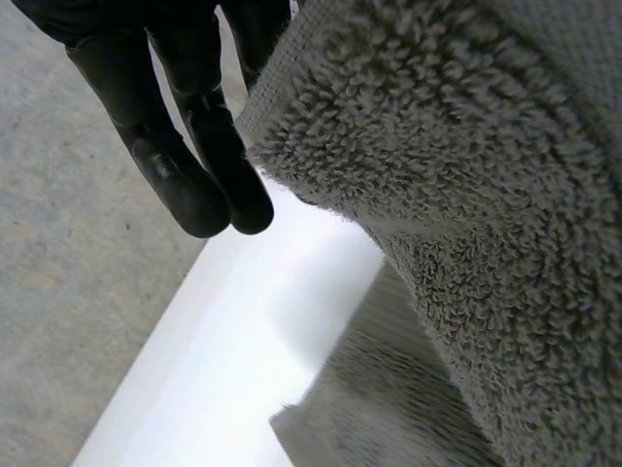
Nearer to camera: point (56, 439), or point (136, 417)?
Point (136, 417).

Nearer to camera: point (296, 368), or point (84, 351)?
Point (296, 368).

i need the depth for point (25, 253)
44.4 cm.

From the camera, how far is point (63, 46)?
45.6 cm.

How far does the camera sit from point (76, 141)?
46.6 cm.

